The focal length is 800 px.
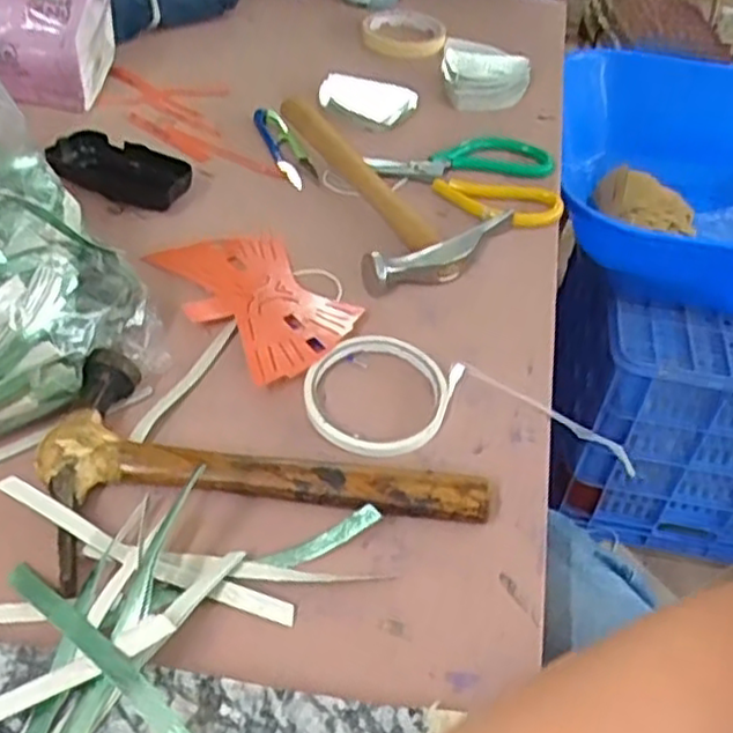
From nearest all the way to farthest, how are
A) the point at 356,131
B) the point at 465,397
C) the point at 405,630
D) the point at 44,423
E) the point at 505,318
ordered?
the point at 405,630 < the point at 44,423 < the point at 465,397 < the point at 505,318 < the point at 356,131

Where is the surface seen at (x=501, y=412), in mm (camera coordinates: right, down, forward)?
(84, 29, 498)

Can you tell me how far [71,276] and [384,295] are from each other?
211 mm

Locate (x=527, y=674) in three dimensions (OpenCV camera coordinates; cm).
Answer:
(7.7, 14.7, 38.0)

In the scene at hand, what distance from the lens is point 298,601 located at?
39.5 centimetres

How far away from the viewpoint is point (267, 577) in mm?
403

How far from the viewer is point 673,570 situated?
125.2 cm

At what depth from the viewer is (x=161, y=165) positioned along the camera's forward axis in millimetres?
627

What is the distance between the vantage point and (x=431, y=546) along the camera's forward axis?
0.425m

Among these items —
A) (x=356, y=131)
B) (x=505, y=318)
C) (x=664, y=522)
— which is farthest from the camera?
(x=664, y=522)

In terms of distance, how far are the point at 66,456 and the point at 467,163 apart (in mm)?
426

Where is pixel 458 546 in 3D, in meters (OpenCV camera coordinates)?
(0.049, 0.096, 0.427)

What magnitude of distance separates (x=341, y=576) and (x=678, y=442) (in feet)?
2.745

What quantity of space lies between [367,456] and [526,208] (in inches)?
11.15

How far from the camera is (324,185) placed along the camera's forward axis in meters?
0.660

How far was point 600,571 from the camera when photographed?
20.46 inches

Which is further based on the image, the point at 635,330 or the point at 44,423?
the point at 635,330

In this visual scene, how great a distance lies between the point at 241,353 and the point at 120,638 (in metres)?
0.205

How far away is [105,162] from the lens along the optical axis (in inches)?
25.16

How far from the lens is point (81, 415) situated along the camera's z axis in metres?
0.436

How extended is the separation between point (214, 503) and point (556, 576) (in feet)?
0.716

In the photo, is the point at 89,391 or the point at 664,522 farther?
the point at 664,522

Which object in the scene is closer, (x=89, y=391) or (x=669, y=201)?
(x=89, y=391)
